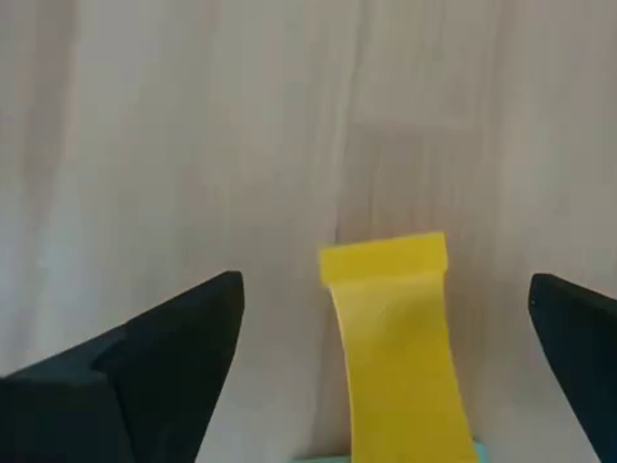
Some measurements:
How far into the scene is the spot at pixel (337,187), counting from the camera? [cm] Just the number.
13.3

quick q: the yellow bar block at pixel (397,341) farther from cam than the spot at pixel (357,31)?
no

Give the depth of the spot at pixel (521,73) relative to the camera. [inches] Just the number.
5.0

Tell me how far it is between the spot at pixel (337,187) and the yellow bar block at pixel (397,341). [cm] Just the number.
5.1

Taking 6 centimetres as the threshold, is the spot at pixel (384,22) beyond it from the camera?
yes

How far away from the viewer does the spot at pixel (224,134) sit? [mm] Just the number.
139

